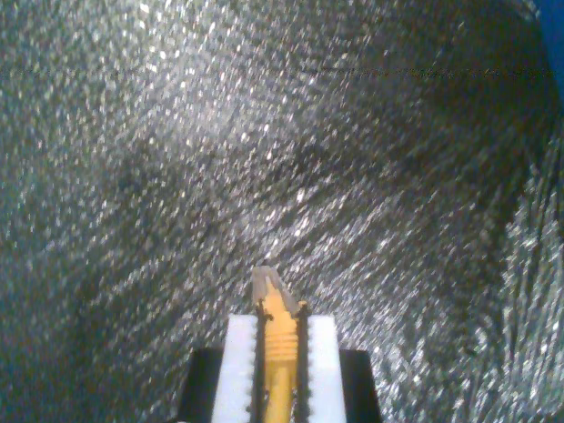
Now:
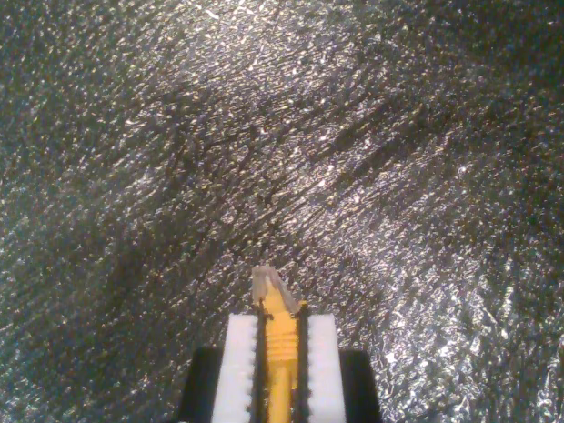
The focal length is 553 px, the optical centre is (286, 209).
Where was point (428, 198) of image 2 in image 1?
[355, 269]
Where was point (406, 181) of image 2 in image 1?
[336, 254]
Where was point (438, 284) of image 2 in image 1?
[362, 340]
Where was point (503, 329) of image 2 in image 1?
[416, 377]
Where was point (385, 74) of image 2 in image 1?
[319, 168]
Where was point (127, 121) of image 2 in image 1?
[104, 204]
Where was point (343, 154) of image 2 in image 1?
[285, 232]
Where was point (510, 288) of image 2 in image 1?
[421, 343]
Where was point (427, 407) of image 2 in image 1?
out of view
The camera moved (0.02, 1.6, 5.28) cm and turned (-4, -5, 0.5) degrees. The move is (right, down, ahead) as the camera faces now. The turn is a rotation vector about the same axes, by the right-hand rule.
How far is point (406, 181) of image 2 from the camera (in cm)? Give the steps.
Match in image 1: (336, 254)
Lens distortion: small
Corrected for the turn = (336, 254) rotated by (4, 5, -0.5) degrees = (385, 215)
Parallax in y = 215 - 181 = 34 px
Pixels from centre = 215 - 209 = 6 px
Depth = (focal length * move down - pixels from centre * move ahead) / parallax = (553 * 1.6 - 6 * 5.28) / 34 = (884.8 - 31.68) / 34 = 853.12 / 34 = 25.1 cm
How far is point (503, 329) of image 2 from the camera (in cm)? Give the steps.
Match in image 1: (416, 377)
Lens distortion: small
Corrected for the turn = (416, 377) rotated by (4, 5, -0.5) degrees = (466, 338)
Parallax in x = 466 - 503 = -37 px
Pixels from centre = 466 - 286 = 180 px
Depth = (focal length * move right - pixels from centre * move ahead) / parallax = (553 * 0.02 - 180 * 5.28) / (-37) = (11.06 - 950.4) / (-37) = -939.34 / (-37) = 25.4 cm
